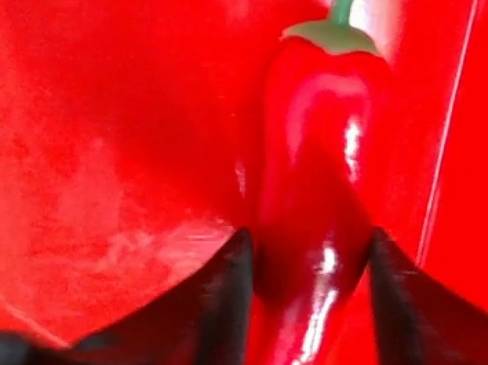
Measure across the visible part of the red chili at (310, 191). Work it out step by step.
Real size ≈ 2.7 cm
Endpoints: (262, 186), (371, 199)
Size in the image = √((371 - 262)² + (199 - 186)²) = 110 px
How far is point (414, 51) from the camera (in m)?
0.140
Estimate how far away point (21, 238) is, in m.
0.143
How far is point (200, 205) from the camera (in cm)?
15.0
